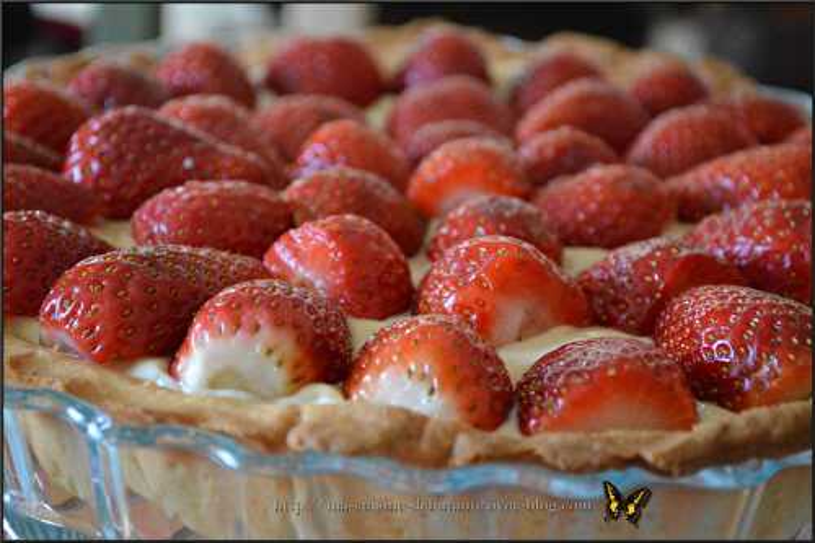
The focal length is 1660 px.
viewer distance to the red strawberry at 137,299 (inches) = 11.1
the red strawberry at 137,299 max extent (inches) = 1.5
